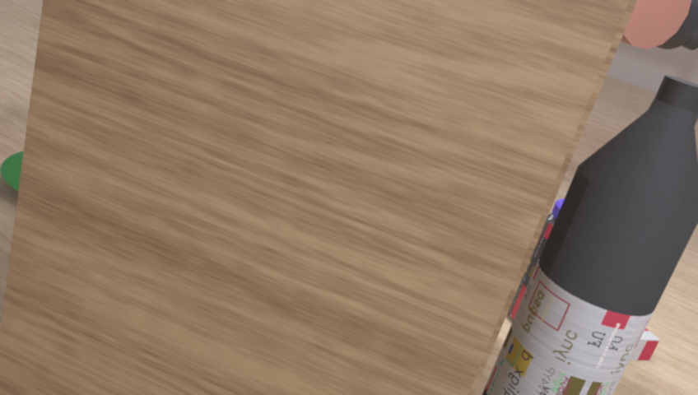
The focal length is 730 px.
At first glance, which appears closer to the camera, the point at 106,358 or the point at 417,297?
the point at 417,297

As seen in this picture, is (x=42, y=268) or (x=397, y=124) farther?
(x=42, y=268)

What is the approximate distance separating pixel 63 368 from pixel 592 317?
1.134ft

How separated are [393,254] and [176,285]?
125mm

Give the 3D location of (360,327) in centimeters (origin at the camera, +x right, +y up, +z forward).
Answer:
(0.6, -6.6, 36.8)

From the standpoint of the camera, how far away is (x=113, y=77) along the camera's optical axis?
1.223 ft

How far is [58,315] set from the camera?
1.399ft

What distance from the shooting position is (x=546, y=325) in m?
0.520

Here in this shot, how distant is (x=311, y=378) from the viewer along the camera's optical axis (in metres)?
0.385

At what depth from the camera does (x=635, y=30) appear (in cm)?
81.4

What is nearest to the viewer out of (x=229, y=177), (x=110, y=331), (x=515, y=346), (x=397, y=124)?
(x=397, y=124)

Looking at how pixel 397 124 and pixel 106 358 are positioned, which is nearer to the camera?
pixel 397 124

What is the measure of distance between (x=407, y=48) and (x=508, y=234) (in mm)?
96

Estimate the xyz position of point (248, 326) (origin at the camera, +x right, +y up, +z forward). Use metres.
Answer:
(-0.053, -0.069, 0.388)

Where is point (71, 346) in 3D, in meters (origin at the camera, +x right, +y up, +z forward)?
(-0.164, -0.088, 0.430)

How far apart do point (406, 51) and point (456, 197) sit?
0.070m

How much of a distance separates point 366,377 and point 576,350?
0.204 meters

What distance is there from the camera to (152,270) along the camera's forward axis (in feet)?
1.304

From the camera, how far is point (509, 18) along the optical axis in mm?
307

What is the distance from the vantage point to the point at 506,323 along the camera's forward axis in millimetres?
786

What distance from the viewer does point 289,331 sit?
1.251 feet

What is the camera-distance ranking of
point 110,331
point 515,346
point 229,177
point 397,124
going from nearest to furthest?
point 397,124 < point 229,177 < point 110,331 < point 515,346

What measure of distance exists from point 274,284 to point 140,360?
0.103 m
